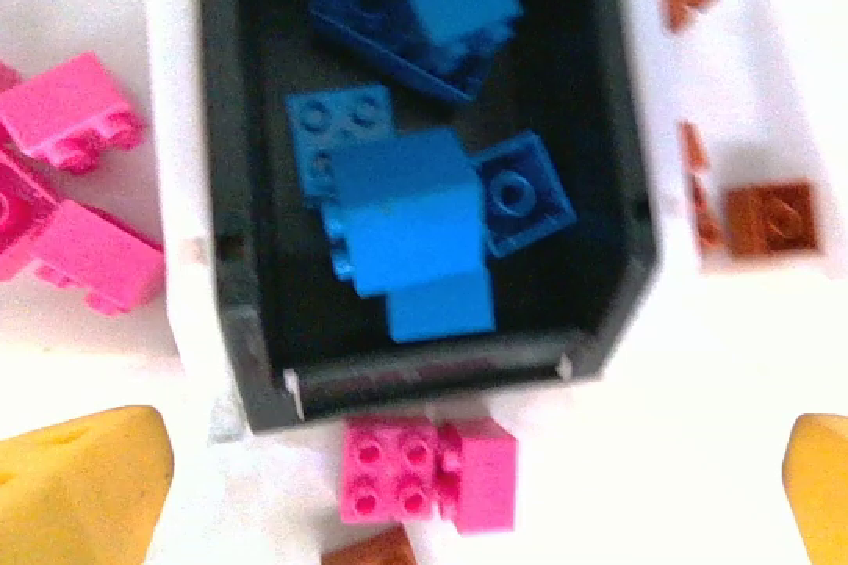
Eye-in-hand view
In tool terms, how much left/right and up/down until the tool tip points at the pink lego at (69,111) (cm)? Left by 12.3 centimeters, up by 2.0 centimeters
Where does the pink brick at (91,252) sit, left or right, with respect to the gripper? Left
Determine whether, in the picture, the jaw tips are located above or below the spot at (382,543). Above
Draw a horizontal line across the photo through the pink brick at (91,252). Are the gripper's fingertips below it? Yes
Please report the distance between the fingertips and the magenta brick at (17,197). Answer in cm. Approximately 17.4 centimeters
